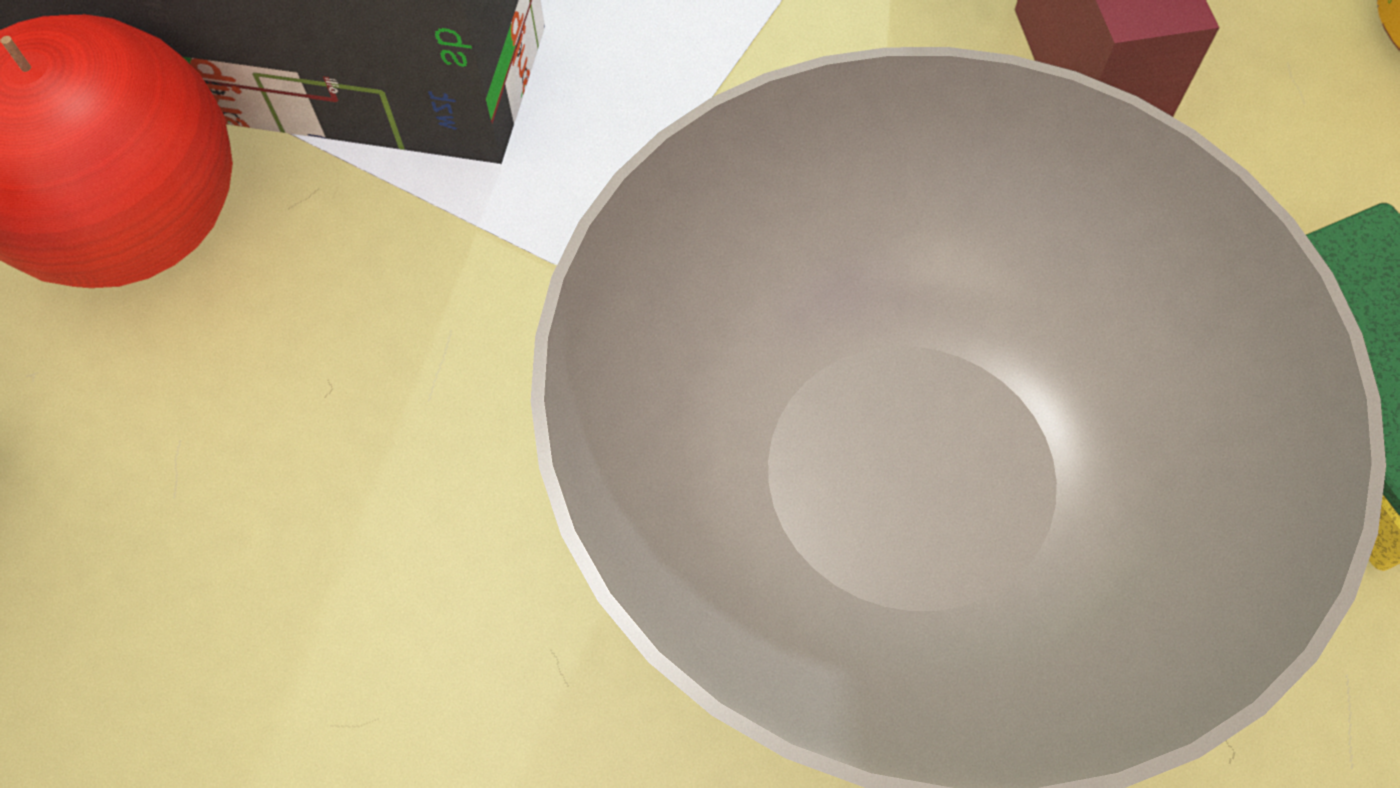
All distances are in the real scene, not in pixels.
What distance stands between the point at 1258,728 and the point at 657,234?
196 mm

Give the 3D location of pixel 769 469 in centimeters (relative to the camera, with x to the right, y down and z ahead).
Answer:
(1.9, 2.1, 33.1)

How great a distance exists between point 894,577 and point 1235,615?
0.08m

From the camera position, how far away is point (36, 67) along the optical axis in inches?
12.27

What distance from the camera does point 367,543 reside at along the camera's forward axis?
0.33 meters

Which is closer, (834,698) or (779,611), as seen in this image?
(834,698)

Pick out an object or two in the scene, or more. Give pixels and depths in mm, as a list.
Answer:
- bowl (957, 423): 337 mm

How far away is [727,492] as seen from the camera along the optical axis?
32.6 centimetres

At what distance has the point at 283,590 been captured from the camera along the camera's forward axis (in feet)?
1.05

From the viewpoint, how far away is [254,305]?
1.183ft

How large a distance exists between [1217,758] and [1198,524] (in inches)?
2.26

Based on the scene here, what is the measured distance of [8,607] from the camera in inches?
12.58

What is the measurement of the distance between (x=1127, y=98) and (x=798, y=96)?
0.08 m

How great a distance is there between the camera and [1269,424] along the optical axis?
29.9cm

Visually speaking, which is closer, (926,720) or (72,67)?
(926,720)

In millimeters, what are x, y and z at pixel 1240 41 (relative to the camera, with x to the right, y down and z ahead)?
(179, -117, 404)

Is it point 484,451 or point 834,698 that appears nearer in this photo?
point 834,698

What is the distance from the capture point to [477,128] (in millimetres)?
367
